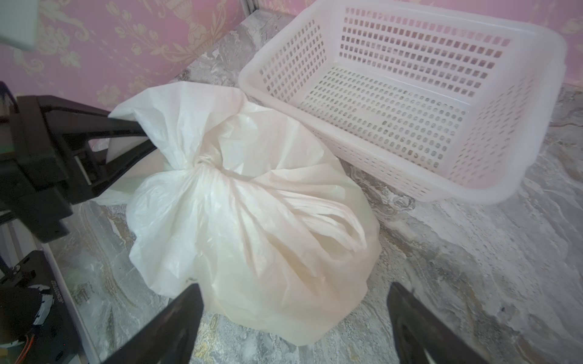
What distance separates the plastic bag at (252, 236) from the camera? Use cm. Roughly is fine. 16
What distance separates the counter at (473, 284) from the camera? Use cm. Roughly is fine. 23
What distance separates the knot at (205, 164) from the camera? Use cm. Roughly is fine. 18
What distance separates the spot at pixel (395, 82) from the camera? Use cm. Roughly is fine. 39
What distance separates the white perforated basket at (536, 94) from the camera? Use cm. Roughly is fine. 22
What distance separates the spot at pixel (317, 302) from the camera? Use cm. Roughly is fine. 17
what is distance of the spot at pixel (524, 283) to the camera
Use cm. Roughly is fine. 23
